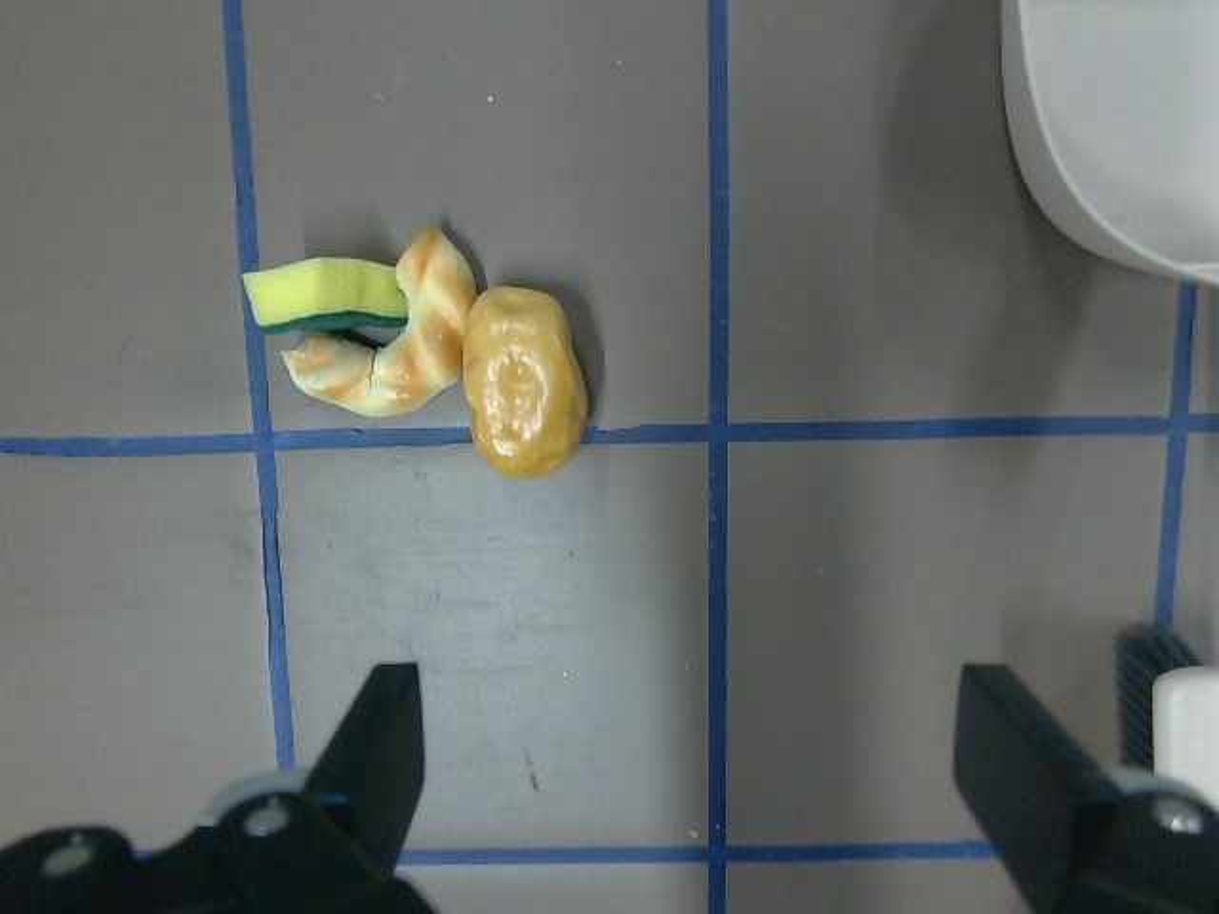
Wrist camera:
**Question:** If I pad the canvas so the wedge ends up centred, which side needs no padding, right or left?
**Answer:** Right

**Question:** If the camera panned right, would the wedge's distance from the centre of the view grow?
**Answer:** Yes

